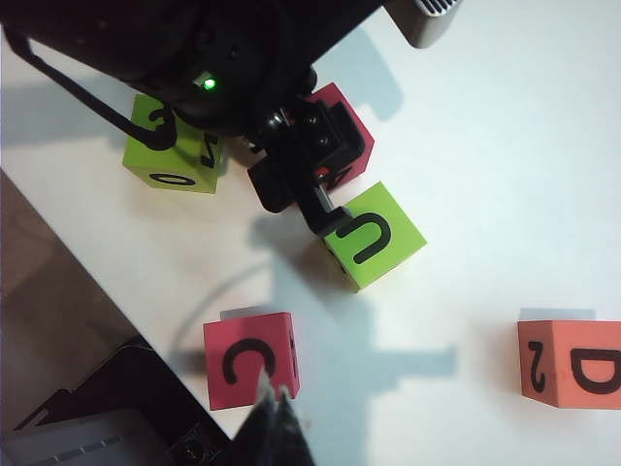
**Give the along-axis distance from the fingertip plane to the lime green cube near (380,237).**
6.9 in

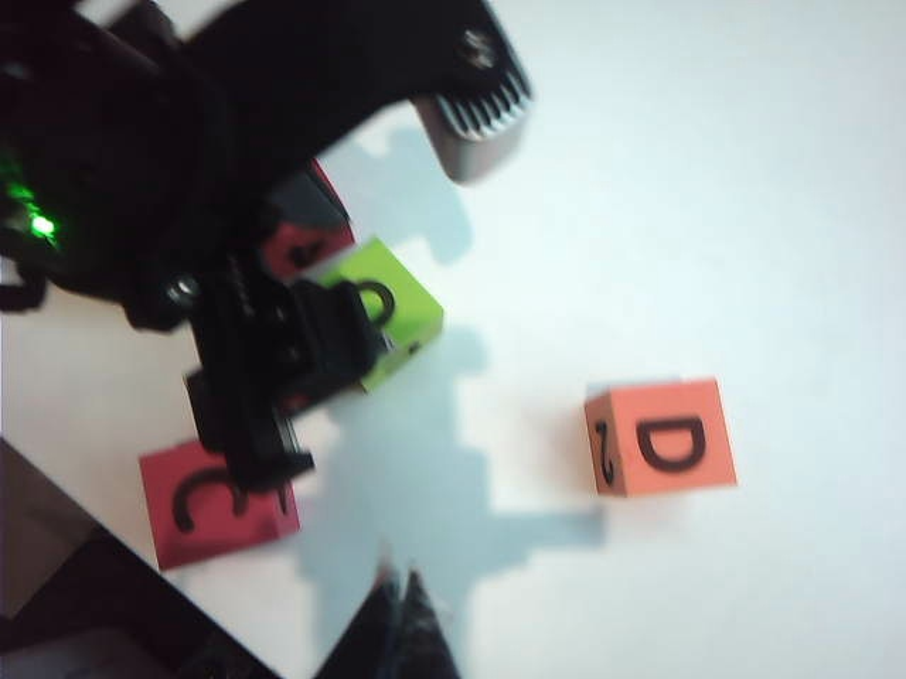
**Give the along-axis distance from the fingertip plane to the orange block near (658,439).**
6.5 in

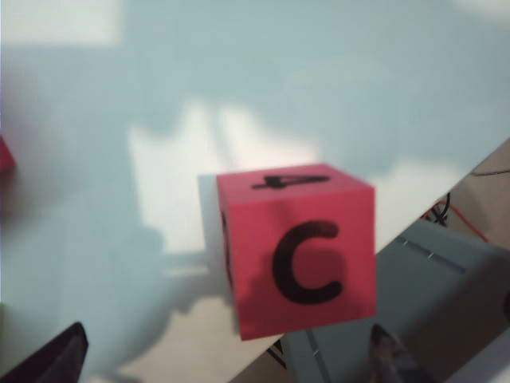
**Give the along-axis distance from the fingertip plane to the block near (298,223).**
1.4 in

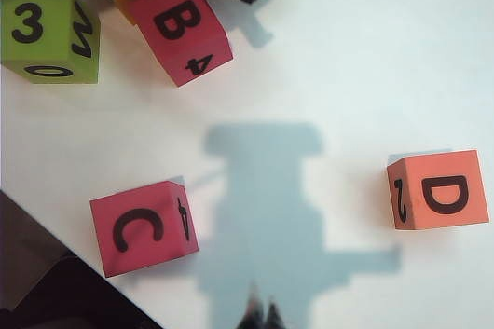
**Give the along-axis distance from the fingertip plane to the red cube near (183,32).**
9.3 in

